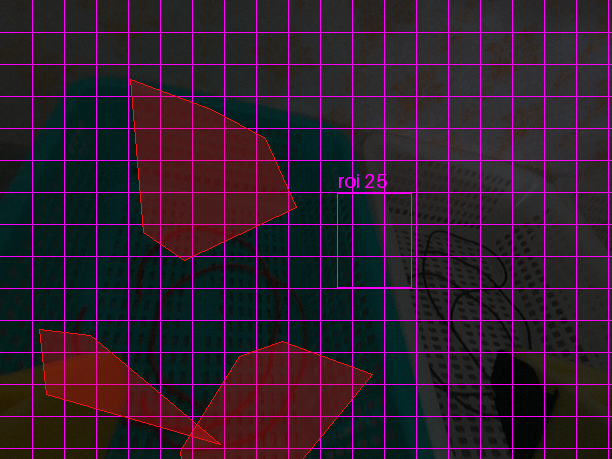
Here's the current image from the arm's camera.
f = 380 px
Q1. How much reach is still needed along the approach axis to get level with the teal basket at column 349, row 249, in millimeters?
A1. 215 millimetres

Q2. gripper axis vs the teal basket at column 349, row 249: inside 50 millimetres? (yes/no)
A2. no

